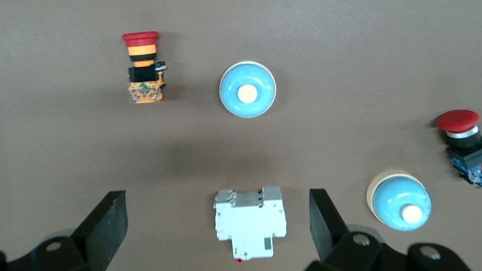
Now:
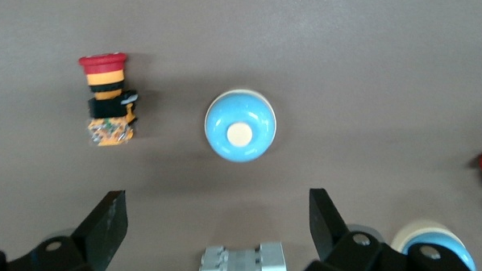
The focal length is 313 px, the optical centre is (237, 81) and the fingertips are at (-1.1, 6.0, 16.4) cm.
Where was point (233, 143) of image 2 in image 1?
[242, 101]
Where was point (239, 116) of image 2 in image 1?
[247, 80]
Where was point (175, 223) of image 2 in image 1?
[194, 169]
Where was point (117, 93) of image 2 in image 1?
[151, 63]
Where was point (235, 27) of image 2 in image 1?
[244, 12]
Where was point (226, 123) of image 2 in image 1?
[236, 86]
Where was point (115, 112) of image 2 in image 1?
[150, 77]
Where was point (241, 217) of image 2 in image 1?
[247, 165]
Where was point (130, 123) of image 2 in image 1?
[160, 87]
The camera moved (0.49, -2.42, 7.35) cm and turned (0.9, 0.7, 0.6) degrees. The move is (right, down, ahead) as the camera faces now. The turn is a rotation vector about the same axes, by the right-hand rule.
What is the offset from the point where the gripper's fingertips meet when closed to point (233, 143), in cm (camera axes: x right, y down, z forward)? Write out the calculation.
In image 1: (242, 101)
Lens distortion: small
Corrected for the turn = (242, 101) rotated by (-0.9, -0.7, -0.6) degrees = (238, 106)
Parallax in y = 106 - 143 = -37 px
Pixels from centre = 106 - 81 = 25 px
Depth = (focal length × move down - pixels from centre × move ahead) / parallax = (313 × (-2.42) - 25 × 7.35) / (-37) = (-757.46 - 183.75) / (-37) = -941.21 / (-37) = 25.4 cm
Right of the camera = (x - centre x) × depth / focal length = (233 - 237) × 25.4 / 313 = -0.3 cm
Down from the camera = (y - centre y) × depth / focal length = (143 - 81) × 25.4 / 313 = 5.0 cm
From the fingertips = (right, down, depth) - fingertips = (-0.3, 5.0, 25.4) - (-1.1, 6.0, 16.4) = (0.8, -1.0, 9.0) cm
Would closing now pinch that exact spot? no
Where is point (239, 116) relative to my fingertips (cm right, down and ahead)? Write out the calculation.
In image 1: (247, 80)
Lens distortion: small
Corrected for the turn = (247, 80) rotated by (-0.9, -0.7, -0.6) degrees = (243, 85)
Parallax in y = 85 - 116 = -31 px
Pixels from centre = 85 - 81 = 4 px
Depth = (focal length × move down - pixels from centre × move ahead) / parallax = (313 × (-2.42) - 4 × 7.35) / (-31) = (-757.46 - 29.4) / (-31) = -786.86 / (-31) = 25.4 cm
Right of the camera = (x - centre x) × depth / focal length = (239 - 237) × 25.4 / 313 = 0.2 cm
Down from the camera = (y - centre y) × depth / focal length = (116 - 81) × 25.4 / 313 = 2.8 cm
From the fingertips = (right, down, depth) - fingertips = (0.2, 2.8, 25.4) - (-1.1, 6.0, 16.4) = (1.3, -3.2, 9.0) cm
Would closing now pinch that exact spot? no
